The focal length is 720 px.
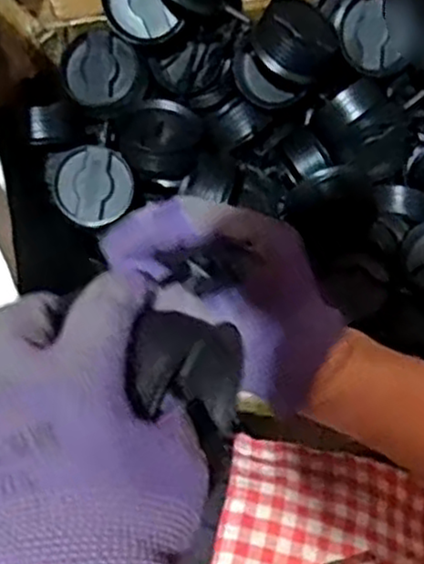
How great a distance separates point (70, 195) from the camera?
2.103 feet

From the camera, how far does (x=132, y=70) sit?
0.639 meters

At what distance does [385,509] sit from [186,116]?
394mm

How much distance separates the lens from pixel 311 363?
32.8cm

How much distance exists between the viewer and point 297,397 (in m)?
0.334

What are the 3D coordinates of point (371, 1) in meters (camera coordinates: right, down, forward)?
(0.142, -0.248, 0.644)

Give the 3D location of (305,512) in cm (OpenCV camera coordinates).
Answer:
(5.2, 13.0, 39.9)

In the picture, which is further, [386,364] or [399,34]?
[399,34]

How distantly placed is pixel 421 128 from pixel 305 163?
0.141 m

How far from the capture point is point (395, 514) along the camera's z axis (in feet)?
1.405

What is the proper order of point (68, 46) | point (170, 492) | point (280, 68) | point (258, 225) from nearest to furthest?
point (258, 225)
point (170, 492)
point (280, 68)
point (68, 46)

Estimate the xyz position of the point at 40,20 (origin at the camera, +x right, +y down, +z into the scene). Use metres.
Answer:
(-0.155, -0.237, 0.671)

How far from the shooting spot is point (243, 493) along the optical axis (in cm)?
39.8

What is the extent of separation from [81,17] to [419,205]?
1.161 feet

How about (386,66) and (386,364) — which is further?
(386,66)

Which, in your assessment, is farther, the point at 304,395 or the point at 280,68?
the point at 280,68

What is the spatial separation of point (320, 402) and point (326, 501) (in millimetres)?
102

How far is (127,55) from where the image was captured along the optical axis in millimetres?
640

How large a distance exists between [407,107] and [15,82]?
35.4cm

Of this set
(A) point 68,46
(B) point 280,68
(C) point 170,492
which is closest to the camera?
(C) point 170,492

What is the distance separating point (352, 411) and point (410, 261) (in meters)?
0.333

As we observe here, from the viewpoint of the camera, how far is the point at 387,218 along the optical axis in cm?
67.6

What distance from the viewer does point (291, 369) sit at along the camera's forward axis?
12.95 inches
